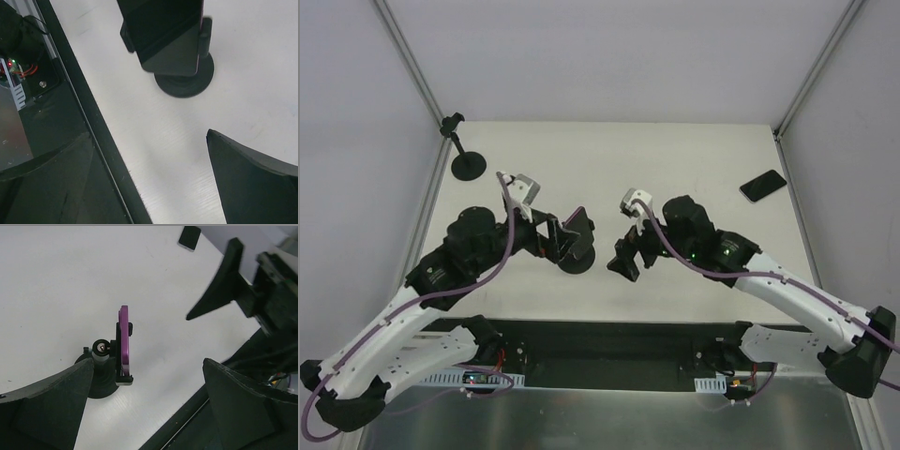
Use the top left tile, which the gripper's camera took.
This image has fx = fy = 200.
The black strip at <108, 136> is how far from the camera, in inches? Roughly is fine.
about 15 inches

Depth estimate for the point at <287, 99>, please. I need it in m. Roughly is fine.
about 0.33 meters

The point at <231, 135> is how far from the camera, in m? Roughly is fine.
about 0.34 meters

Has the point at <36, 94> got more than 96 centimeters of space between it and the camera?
no

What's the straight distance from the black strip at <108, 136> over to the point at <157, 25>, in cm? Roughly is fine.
about 25 centimeters

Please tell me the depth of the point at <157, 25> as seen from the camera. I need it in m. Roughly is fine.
about 0.19 meters

